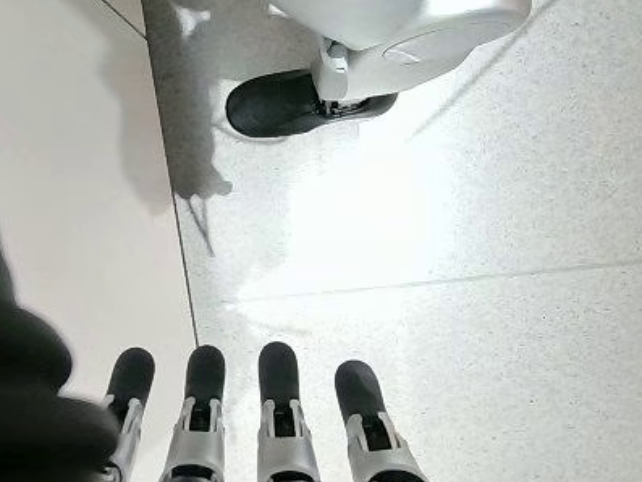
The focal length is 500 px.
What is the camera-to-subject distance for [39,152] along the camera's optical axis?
0.791ft

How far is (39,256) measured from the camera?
22.6 centimetres

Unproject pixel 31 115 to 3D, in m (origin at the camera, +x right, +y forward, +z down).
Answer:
(-0.144, 0.238, -0.063)

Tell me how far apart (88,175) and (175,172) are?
262 millimetres

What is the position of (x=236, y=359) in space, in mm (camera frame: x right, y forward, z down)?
(-97, 579, 140)

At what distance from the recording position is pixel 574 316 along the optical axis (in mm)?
642

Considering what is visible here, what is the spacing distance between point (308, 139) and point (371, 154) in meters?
0.071

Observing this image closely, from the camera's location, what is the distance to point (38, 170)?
237 millimetres

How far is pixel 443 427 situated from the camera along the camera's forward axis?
63.9 centimetres

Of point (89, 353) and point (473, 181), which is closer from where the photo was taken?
point (89, 353)

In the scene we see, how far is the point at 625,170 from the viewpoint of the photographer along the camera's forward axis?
24.74 inches

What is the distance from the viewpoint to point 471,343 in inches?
24.84

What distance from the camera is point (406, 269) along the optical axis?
24.02 inches

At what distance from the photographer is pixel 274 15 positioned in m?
0.553

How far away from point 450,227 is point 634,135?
203 millimetres

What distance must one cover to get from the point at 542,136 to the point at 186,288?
41.4 cm

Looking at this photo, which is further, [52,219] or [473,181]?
[473,181]

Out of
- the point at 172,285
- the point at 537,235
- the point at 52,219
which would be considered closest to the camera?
the point at 52,219

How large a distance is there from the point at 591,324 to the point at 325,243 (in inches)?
12.08

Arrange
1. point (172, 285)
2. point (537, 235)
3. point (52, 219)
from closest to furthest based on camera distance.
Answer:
point (52, 219), point (172, 285), point (537, 235)

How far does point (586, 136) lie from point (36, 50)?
1.828 ft

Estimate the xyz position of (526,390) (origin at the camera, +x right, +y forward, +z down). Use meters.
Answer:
(0.229, 0.646, 0.175)

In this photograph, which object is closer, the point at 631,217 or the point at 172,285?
the point at 172,285
